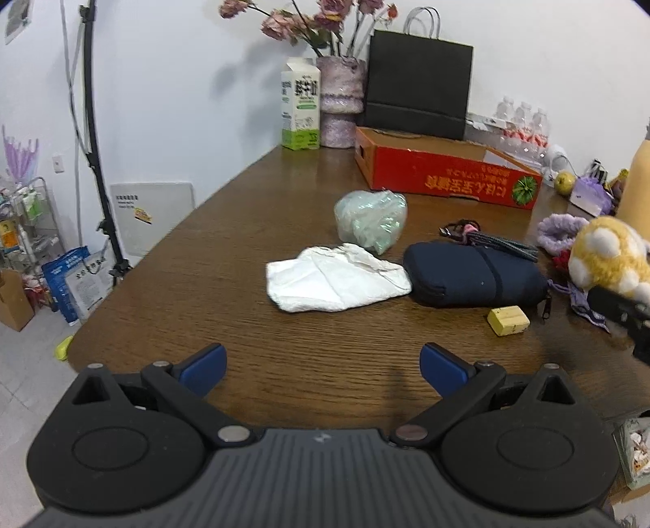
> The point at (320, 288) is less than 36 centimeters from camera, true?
Yes.
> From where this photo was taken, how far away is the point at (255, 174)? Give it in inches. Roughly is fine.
20 inches.
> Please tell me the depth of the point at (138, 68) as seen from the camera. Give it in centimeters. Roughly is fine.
73 centimeters.
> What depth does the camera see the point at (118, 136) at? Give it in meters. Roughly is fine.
0.88 meters.
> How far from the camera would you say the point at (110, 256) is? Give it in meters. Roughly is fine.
1.16 meters.
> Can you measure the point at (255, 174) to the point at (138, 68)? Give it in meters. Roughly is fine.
0.78 meters.
